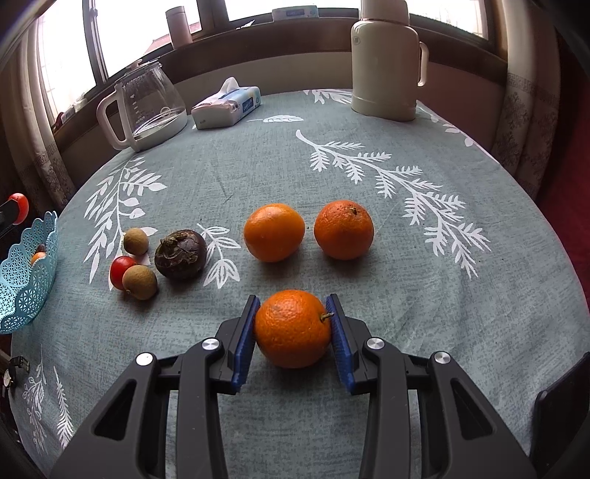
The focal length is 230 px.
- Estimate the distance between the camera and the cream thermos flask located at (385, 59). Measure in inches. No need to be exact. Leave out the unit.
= 10
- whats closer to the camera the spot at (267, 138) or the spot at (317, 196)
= spot at (317, 196)
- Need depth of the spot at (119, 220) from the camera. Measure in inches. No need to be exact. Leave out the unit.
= 9
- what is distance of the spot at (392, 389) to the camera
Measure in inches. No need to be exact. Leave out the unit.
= 2
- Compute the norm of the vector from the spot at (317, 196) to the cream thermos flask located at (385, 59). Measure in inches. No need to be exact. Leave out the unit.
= 11
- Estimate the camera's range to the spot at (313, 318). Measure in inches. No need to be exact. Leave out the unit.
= 4
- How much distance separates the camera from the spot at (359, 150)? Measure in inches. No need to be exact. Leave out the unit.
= 10
